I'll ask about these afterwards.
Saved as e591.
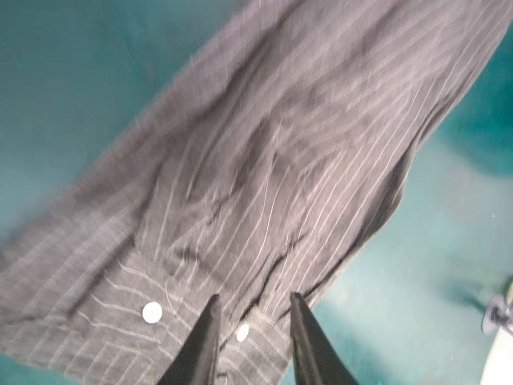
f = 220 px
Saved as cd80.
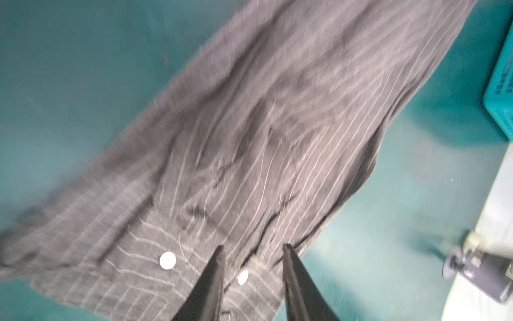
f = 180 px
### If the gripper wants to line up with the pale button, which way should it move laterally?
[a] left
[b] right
[a]

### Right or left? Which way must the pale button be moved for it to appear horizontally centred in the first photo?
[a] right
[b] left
[a]

